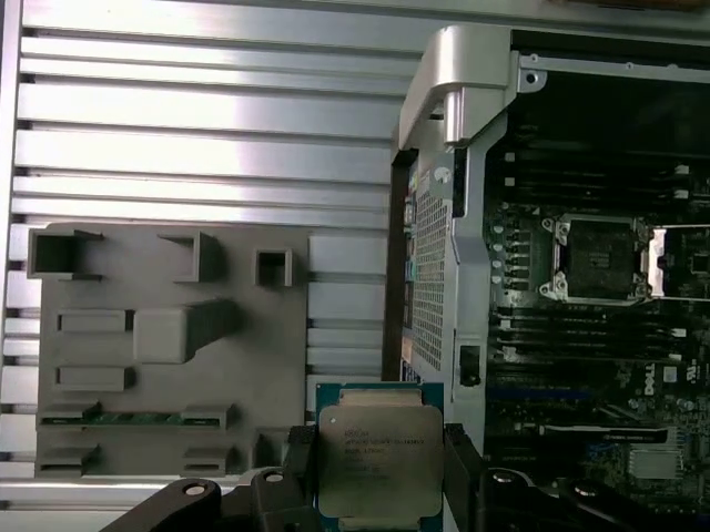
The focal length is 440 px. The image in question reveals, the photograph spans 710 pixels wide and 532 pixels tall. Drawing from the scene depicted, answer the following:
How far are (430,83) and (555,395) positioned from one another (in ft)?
0.88

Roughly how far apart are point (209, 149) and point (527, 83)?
0.26m

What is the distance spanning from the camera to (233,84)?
379 millimetres

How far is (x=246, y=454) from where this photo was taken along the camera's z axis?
366mm

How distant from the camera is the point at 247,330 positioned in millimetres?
369

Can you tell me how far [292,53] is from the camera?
382 millimetres

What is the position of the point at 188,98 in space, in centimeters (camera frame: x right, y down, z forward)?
(-14.2, -14.9, 37.7)

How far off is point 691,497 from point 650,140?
0.30 m

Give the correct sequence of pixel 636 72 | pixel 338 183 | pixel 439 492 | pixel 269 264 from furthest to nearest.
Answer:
pixel 338 183 → pixel 269 264 → pixel 636 72 → pixel 439 492

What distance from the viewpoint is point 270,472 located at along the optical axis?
0.11 m

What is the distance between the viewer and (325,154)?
382mm

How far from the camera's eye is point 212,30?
379 mm

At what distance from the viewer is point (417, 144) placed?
1.043 ft

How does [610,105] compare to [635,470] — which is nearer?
[610,105]

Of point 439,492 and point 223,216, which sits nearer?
point 439,492

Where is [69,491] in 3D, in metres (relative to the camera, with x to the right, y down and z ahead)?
(-0.237, 0.185, 0.364)

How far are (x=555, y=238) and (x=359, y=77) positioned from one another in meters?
0.22
